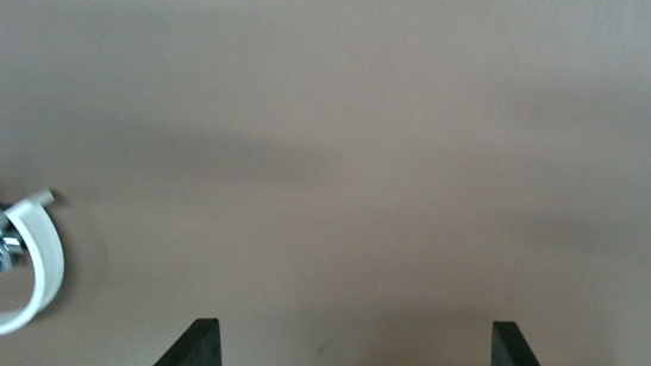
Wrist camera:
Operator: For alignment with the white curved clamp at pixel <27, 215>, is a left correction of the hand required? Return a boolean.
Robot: True
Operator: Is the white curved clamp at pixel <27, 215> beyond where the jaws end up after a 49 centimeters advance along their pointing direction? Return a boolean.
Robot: False
